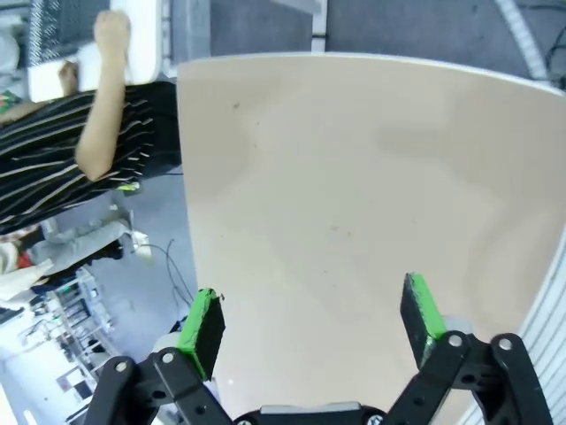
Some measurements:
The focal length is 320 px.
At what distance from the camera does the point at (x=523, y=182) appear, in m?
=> 0.265
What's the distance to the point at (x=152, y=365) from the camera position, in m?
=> 0.093
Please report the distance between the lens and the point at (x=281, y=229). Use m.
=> 0.500
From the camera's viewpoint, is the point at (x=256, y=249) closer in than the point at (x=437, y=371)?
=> nope
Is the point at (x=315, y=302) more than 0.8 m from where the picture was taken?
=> nope
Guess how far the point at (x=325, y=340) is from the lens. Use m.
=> 0.502
